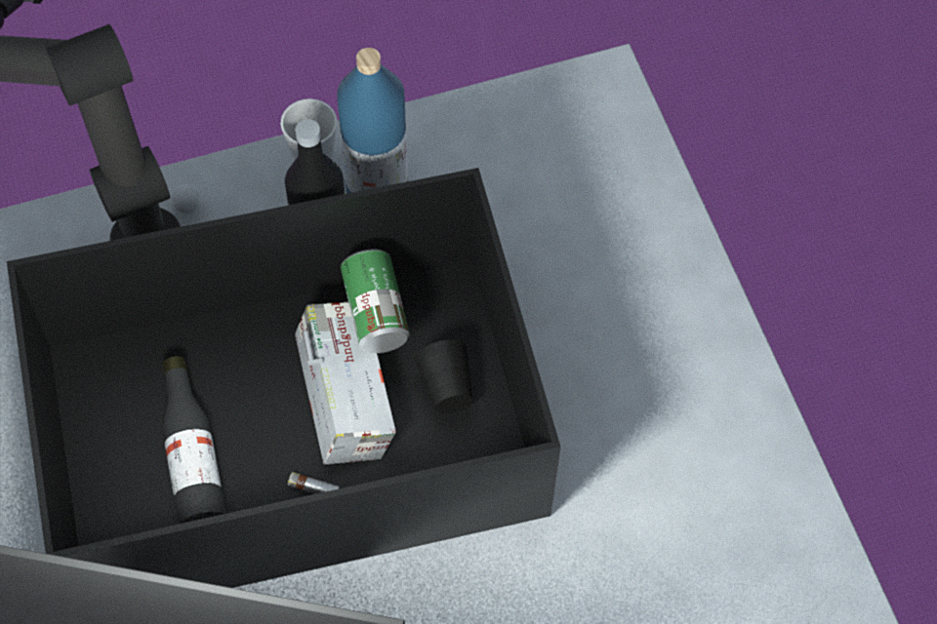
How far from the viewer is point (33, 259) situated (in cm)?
210.2

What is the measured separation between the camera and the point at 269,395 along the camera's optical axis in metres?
2.258

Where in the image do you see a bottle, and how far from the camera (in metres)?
(372, 125), 2.197 metres

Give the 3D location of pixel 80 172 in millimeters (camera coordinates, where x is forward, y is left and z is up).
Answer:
(3445, 785, 283)

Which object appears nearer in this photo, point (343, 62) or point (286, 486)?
point (286, 486)

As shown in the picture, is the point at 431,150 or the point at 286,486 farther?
the point at 431,150

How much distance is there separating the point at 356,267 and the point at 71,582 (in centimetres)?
65.3

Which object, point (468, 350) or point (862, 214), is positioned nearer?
point (468, 350)

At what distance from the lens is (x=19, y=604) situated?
178.7cm

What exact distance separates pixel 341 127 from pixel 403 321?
0.280m

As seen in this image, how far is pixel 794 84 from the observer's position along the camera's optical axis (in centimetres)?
356.8

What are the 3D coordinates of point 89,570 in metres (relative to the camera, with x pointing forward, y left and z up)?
(1.640, 0.365, -0.249)

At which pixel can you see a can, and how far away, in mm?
[375,300], 2170 mm

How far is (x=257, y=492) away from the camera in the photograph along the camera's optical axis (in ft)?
7.190

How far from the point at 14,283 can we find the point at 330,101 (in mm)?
1526

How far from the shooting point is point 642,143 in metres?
2.459

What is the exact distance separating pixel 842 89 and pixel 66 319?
6.311ft

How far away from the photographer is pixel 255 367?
2.277 meters

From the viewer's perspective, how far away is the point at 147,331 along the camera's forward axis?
7.551ft
